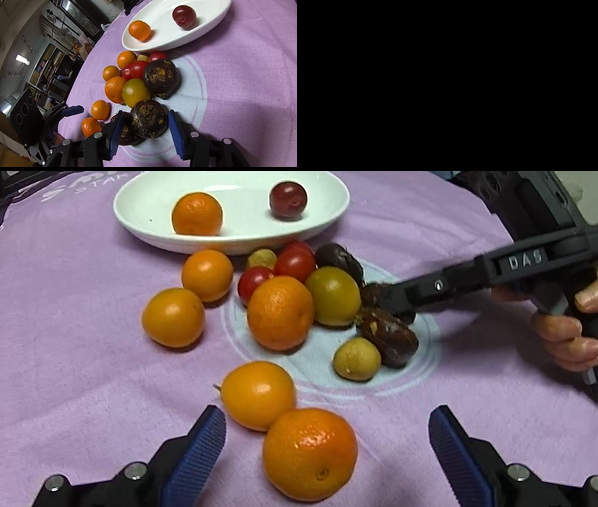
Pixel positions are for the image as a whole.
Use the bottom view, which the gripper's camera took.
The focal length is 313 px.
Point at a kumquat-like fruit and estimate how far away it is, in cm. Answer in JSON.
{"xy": [258, 394], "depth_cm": 14.1}
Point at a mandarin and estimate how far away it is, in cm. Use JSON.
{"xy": [197, 214], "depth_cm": 22.6}
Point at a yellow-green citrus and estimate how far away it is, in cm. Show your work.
Location: (333, 295)
Opposite edges: (326, 266), (343, 328)
Span in the image = √((343 - 326)² + (328 - 266)²) = 64 px
Physical span ≈ 4.3 cm
Distance = focal length × physical span / span in the image = 313 × 4.3 / 64 = 21.0 cm
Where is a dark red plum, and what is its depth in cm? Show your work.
Location: (289, 199)
Opposite edges: (269, 200), (307, 200)
Span in the image = 307 - 269 = 38 px
Physical span ≈ 3.7 cm
Distance = focal length × physical span / span in the image = 313 × 3.7 / 38 = 30.5 cm
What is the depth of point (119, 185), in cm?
32.9
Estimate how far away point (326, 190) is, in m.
0.352
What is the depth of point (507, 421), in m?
0.177
